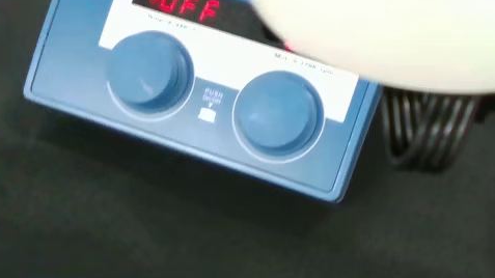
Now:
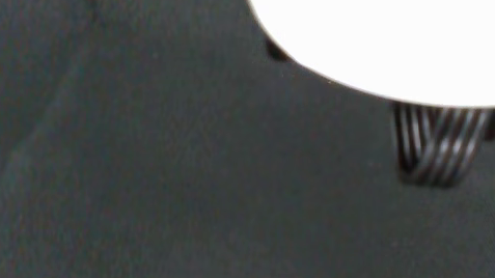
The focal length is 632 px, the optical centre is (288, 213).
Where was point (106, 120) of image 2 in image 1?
out of view
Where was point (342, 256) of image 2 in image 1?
out of view
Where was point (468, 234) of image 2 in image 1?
out of view
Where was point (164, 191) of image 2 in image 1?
out of view
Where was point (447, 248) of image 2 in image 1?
out of view
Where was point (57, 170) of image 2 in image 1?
out of view
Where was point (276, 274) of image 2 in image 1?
out of view
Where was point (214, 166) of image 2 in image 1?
out of view
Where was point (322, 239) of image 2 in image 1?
out of view
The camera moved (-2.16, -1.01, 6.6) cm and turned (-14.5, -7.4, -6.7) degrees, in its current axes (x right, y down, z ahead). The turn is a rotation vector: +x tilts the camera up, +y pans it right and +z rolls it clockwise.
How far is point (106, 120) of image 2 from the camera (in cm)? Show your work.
Same point in image 1: out of view, so can't triangulate
Estimated depth ≈ 24.2 cm
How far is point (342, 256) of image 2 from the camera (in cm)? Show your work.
Same point in image 1: out of view, so can't triangulate
Estimated depth ≈ 22.3 cm
